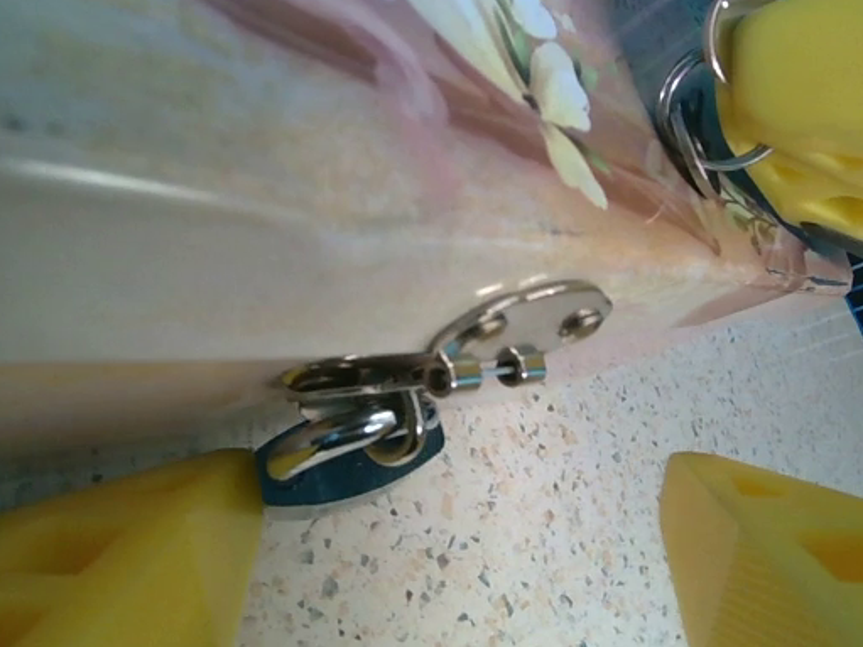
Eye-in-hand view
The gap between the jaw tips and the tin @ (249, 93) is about 7.4 cm.
